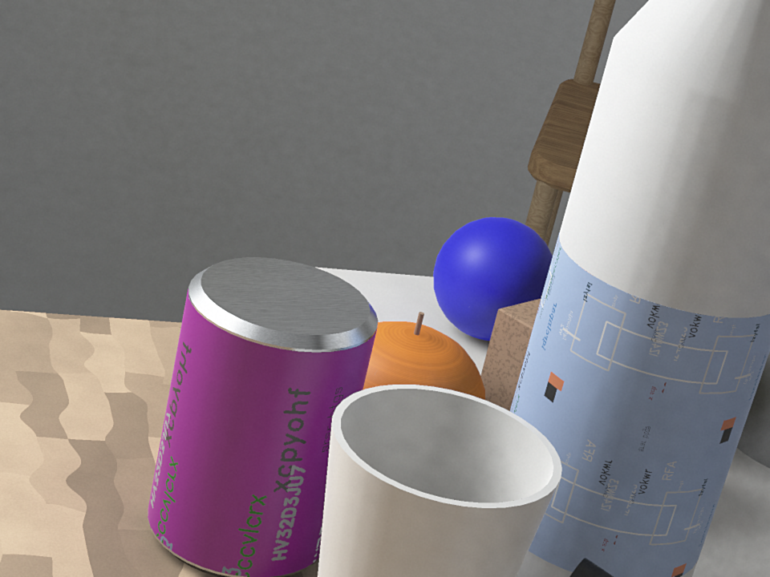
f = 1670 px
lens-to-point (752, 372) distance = 61.3 centimetres
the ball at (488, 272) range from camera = 86.6 centimetres
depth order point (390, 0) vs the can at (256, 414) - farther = Point (390, 0)
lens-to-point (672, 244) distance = 57.9 centimetres
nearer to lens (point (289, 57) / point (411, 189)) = Point (411, 189)
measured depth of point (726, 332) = 59.3 centimetres
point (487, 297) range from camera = 86.7 centimetres
